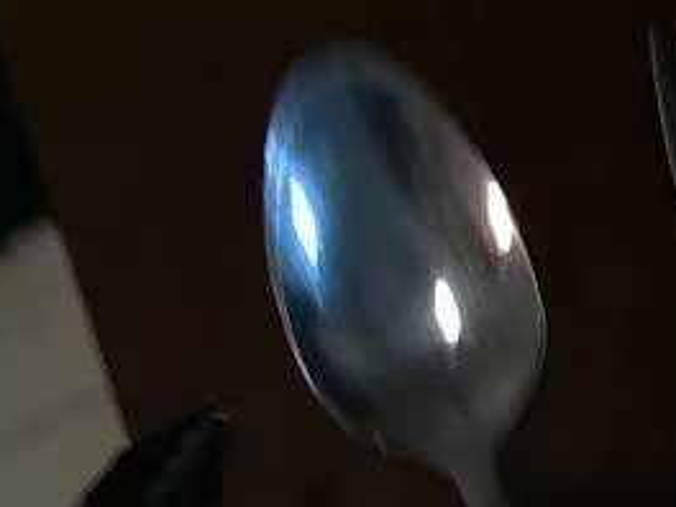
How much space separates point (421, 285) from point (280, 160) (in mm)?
28

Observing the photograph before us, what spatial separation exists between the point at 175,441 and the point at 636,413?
8.6 cm

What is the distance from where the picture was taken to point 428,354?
14.4cm

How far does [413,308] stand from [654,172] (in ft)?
0.192

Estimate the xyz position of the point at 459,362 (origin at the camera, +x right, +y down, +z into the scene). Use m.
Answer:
(0.017, 0.015, 0.145)

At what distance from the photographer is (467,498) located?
0.479ft

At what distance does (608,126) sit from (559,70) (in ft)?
0.048

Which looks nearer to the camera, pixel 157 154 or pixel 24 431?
pixel 157 154

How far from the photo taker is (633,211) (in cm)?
17.4

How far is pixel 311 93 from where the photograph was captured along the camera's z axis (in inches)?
5.99

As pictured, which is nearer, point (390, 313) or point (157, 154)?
point (390, 313)

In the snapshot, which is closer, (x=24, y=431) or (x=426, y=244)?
(x=426, y=244)

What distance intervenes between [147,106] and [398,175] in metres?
0.074

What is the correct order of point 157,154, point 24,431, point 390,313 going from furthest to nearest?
point 24,431 → point 157,154 → point 390,313

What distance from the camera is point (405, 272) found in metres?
0.145

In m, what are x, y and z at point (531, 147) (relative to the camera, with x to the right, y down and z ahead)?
(0.034, -0.018, 0.181)

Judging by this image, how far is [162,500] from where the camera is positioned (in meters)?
0.090

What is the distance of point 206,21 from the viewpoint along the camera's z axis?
20.9 cm

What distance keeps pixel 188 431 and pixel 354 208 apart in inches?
2.15

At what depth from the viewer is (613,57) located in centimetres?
18.9

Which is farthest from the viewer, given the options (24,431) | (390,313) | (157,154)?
(24,431)

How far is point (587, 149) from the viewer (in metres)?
0.180

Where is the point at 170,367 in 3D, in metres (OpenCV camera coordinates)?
(-0.027, 0.019, 0.175)
